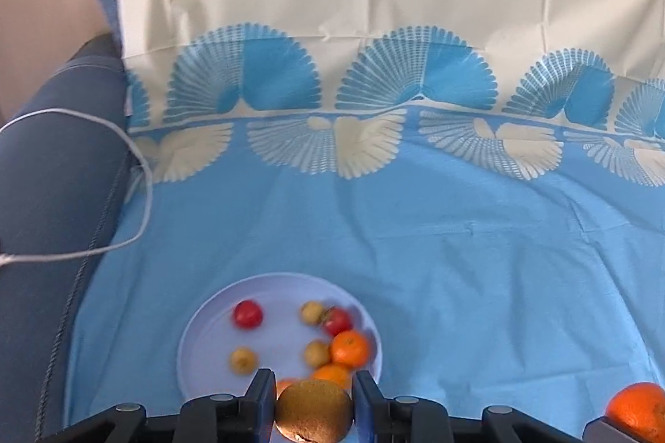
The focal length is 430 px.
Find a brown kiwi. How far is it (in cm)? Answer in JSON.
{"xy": [314, 413], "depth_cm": 12.7}
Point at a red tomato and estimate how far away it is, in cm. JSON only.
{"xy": [248, 313], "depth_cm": 43.1}
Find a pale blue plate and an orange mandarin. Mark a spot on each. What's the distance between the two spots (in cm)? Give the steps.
Pale blue plate: at (207, 329), depth ≈ 43.1 cm
Orange mandarin: at (350, 347), depth ≈ 39.6 cm
Gap in the image plane ≈ 14.3 cm
Depth gap = 43.1 − 39.6 = 3.5 cm
Straight-line distance = √(gap in the image plane² + depth gap²) = √(14.3² + 3.5²) = 14.7 cm
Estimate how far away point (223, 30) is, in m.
0.573
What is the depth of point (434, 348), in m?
0.423
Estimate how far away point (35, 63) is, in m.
0.733
